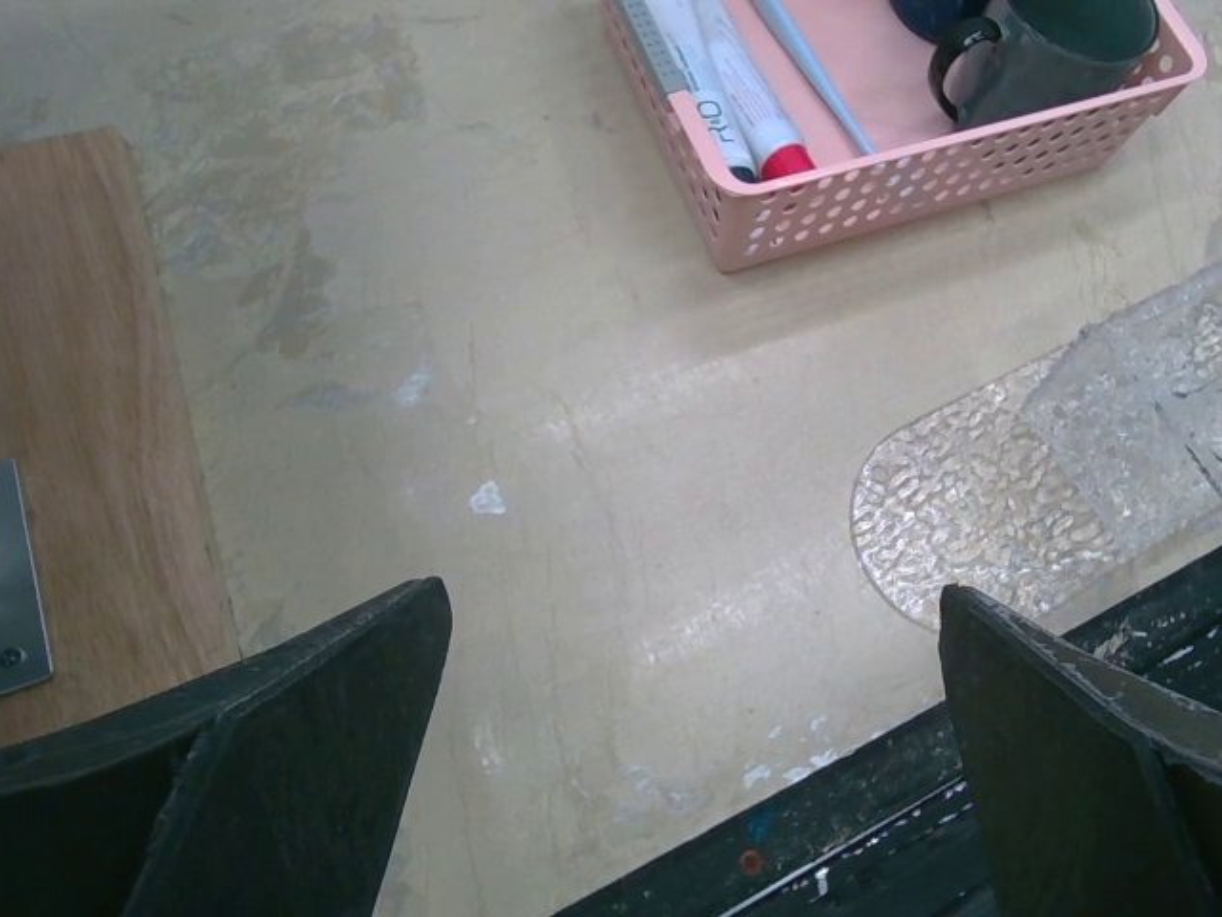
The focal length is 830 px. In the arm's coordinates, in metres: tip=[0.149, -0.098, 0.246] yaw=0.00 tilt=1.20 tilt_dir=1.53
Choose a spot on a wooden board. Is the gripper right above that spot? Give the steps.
Wooden board: at (44, 358)
Spot straight below the gripper: (649, 703)
Gap right in the picture: about -0.285 m
Gap up in the picture: about 0.146 m
Picture right, in the arm's axes = (cos(yaw), sin(yaw)) = (cos(0.00), sin(0.00)) = (1.000, 0.000)
Picture up, in the arm's axes = (-sin(yaw), cos(yaw)) = (0.000, 1.000)
Move = gap right * picture right + gap up * picture up = -0.285 * (1.000, 0.000) + 0.146 * (0.000, 1.000) = (-0.285, 0.146) m
Goal = tip + move = (0.149, -0.098) + (-0.285, 0.146) = (-0.136, 0.048) m
Distance to move = sqrt((-0.285)^2 + 0.146^2) = 0.320 m
Lined up (within 0.02 m)? 0.320 >= 0.02, so no
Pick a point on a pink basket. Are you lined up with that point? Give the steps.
Pink basket: at (938, 170)
Spot straight below the gripper: (649, 703)
Gap right in the picture: about 0.139 m
Gap up in the picture: about 0.267 m
Picture right, in the arm's axes = (cos(yaw), sin(yaw)) = (cos(0.00), sin(0.00)) = (1.000, 0.000)
Picture up, in the arm's axes = (-sin(yaw), cos(yaw)) = (0.000, 1.000)
Move = gap right * picture right + gap up * picture up = 0.139 * (1.000, 0.000) + 0.267 * (0.000, 1.000) = (0.139, 0.267) m
Goal = tip + move = (0.149, -0.098) + (0.139, 0.267) = (0.288, 0.169) m
Distance to move = sqrt(0.139^2 + 0.267^2) = 0.301 m
Lined up (within 0.02 m)? 0.301 >= 0.02, so no
